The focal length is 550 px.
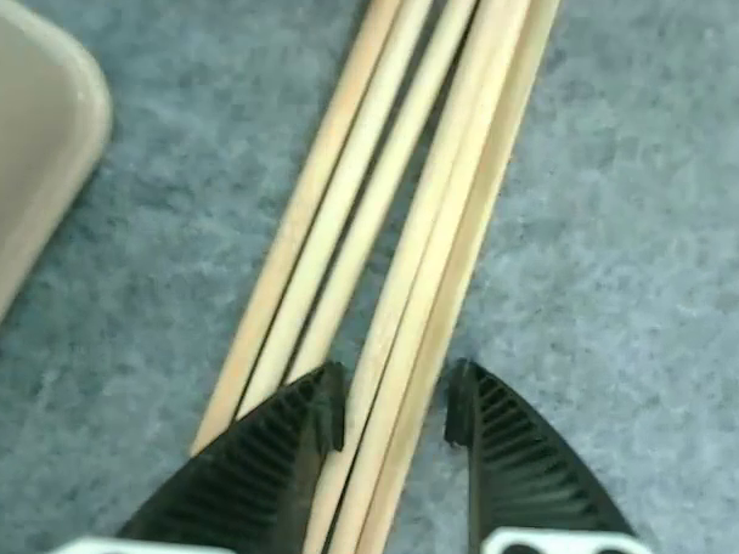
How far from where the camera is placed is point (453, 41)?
11.8cm

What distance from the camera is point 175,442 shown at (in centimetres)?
12.4

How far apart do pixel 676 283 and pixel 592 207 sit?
2.6 cm

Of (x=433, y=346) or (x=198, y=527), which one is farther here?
(x=433, y=346)

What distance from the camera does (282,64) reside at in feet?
0.395

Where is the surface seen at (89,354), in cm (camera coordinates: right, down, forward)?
(-6.2, 1.7, 12.4)

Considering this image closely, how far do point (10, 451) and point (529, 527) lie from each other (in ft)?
0.370

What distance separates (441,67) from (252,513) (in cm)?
9.4

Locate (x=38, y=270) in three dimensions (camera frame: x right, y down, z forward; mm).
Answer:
(-73, -1, 123)

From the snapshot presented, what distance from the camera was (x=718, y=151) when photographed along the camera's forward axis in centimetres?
12.0

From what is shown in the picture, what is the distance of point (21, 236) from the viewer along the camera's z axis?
0.393ft

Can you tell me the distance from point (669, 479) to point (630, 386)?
0.023 metres

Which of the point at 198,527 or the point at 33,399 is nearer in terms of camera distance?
the point at 198,527

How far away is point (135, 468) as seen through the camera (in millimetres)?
124

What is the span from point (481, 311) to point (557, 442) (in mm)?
35

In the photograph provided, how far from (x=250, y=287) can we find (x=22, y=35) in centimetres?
7.0

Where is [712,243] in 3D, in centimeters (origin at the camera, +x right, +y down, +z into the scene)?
(7.7, -0.7, 12.1)

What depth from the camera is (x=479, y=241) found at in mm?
119

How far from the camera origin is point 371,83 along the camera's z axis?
118 mm

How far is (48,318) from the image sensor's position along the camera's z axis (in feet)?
0.405
